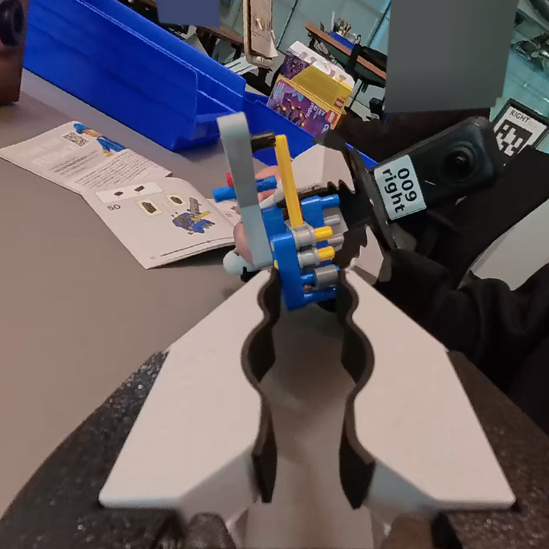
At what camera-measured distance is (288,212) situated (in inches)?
5.87

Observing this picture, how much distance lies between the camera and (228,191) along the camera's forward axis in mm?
146

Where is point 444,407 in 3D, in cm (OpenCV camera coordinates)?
(3.6, 2.8, 7.5)

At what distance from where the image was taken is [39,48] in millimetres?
535

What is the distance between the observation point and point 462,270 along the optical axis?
3.877ft

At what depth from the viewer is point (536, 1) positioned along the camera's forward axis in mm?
4008

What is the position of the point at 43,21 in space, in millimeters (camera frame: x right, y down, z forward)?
(-259, -285, 518)

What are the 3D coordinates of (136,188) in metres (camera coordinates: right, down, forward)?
(-0.120, -0.073, 0.378)

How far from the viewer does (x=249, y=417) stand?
3.00 inches

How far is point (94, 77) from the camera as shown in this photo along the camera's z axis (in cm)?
53.3

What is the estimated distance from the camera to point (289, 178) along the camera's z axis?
0.15 meters

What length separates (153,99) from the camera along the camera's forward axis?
52.4 cm
